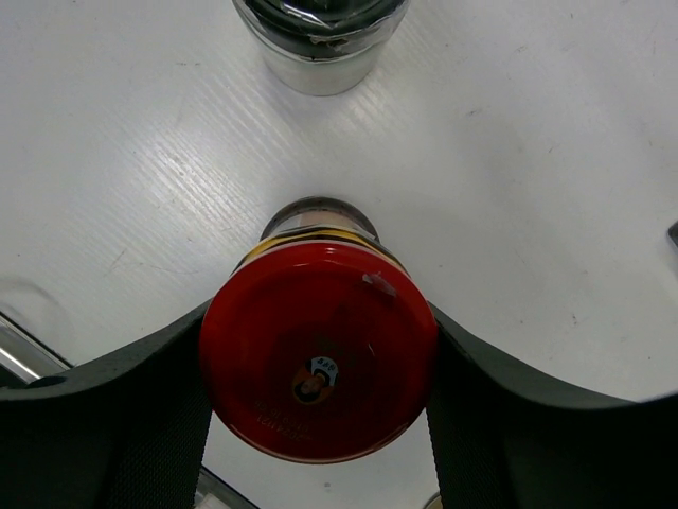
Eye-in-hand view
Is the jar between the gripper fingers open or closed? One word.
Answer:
Closed
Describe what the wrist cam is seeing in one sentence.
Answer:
A top-down view of a jar with a red lid held between two black gripper fingers over a scuffed white surface, with another dark-topped container near the top edge.
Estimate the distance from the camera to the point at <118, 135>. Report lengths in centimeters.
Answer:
21.8 cm
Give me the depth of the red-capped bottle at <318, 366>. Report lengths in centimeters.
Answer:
10.8 cm
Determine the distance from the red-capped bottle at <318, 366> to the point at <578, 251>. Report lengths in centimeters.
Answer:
20.5 cm
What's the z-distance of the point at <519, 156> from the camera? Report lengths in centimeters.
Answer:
23.0 cm
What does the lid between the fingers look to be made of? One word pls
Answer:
Metal
